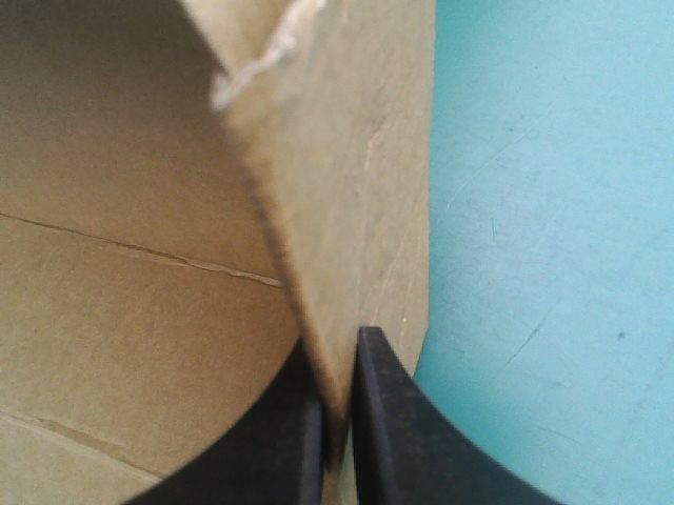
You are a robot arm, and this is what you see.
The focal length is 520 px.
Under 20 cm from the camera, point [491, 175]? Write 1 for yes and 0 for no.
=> 0
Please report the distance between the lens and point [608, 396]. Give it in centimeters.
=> 24.0
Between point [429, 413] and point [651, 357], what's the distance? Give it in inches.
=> 8.1
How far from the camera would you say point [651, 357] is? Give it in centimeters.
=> 24.0
